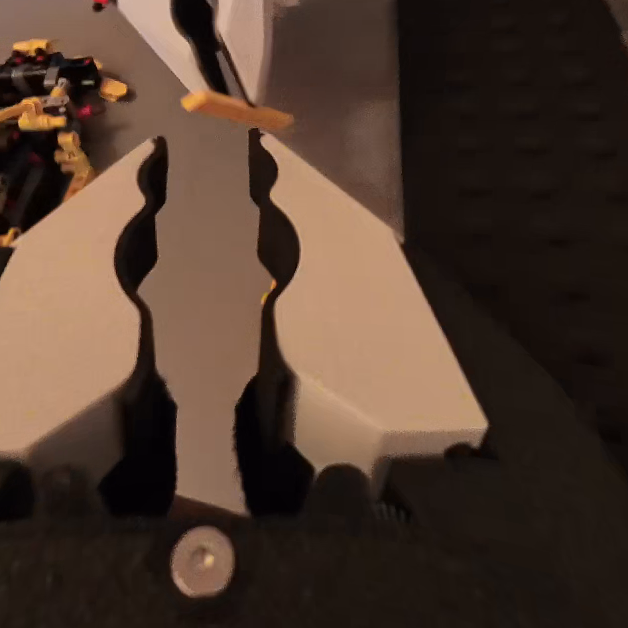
I need to know which of the black perforated panel at (x=545, y=174) and the spot at pixel (x=88, y=438) is farther from the camera.
=> the black perforated panel at (x=545, y=174)
Can you tell how far the spot at pixel (x=382, y=162) is from the camera (m)?
=> 0.253 meters
I want to know how far the spot at pixel (x=282, y=117) is from the camera. I need it in m.
=> 0.186 meters
From where this photo was taken, how far away is the spot at pixel (x=33, y=208) (m)?
=> 0.244 meters
The spot at pixel (x=213, y=154): more than 0.6 meters from the lens or not? Write 1 for yes and 0 for no.
=> 0
Distance from the black perforated panel at (x=545, y=174) to the spot at pixel (x=88, y=438) (m)?
=> 0.203 meters
Estimate depth: the spot at pixel (x=211, y=306). I need it in m.
=> 0.223 meters
